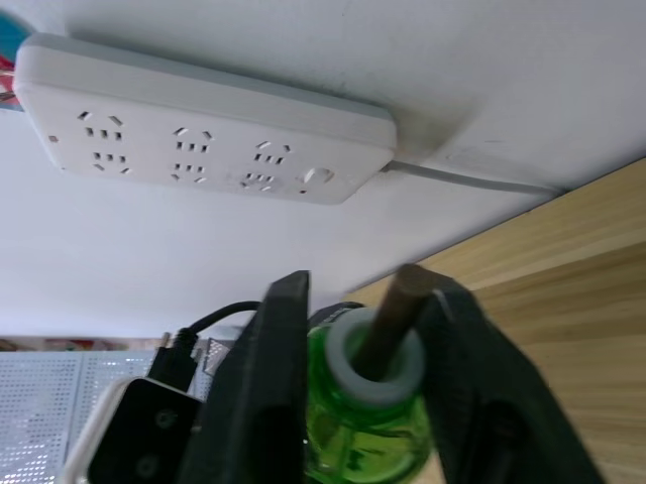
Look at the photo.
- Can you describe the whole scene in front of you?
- A long white multi-socket power strip lies on a white surface, with its cord running off towards a wood-grain surface. Close to the camera, my dark gripper fingers are around a green bottle with a pale collar and a brown stick poking out. At the lower left are a black plug, a white and black object and a white perforated panel.
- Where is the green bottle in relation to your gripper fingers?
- Between the two fingers
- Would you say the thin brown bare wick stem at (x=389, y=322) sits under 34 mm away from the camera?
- no
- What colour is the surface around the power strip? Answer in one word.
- White
